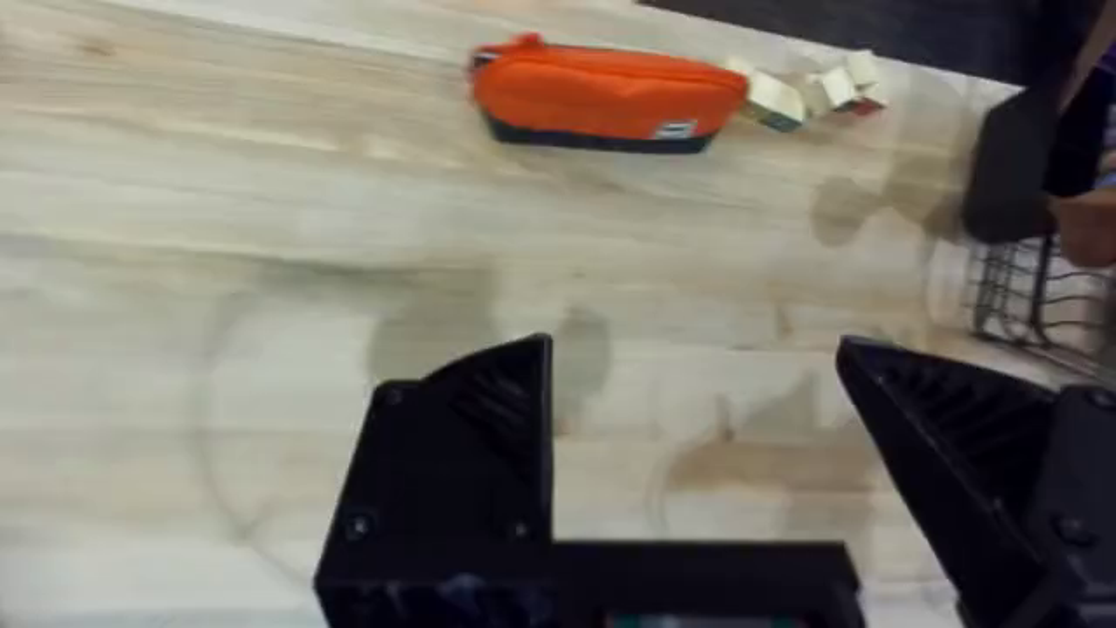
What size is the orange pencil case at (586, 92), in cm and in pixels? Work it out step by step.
Real size ~ 22.6 cm
Endpoints: (473, 84), (739, 105)
Apparent size = sqrt((739 - 473)**2 + (105 - 84)**2) = 267 px
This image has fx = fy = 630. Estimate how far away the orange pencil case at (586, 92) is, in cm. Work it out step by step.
Depth = focal length * real size / apparent size = 630 * 22.6 / 267 = 53.3 cm
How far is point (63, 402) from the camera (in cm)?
46.7
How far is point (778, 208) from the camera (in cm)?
63.0
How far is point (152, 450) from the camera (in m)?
0.480
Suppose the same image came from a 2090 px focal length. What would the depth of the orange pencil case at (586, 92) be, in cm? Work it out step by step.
Depth = focal length * real size / apparent size = 2090 * 22.6 / 267 = 176.9 cm
